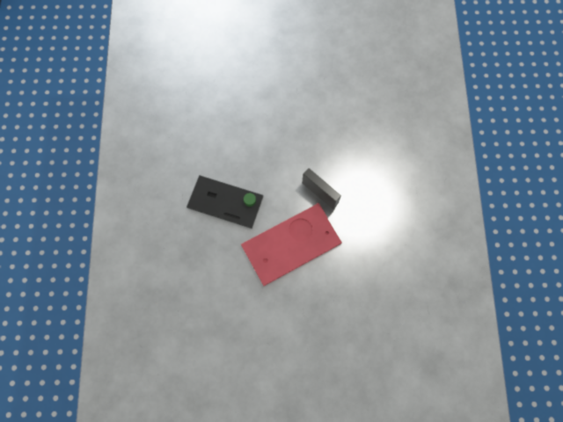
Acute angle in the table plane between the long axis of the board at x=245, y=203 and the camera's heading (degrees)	73
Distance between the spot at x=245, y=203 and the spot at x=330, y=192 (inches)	6
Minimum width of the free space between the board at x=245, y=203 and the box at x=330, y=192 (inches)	3
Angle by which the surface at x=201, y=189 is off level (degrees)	0
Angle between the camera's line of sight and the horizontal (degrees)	72
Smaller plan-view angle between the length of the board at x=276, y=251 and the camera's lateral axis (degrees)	29
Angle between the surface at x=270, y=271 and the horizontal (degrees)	0
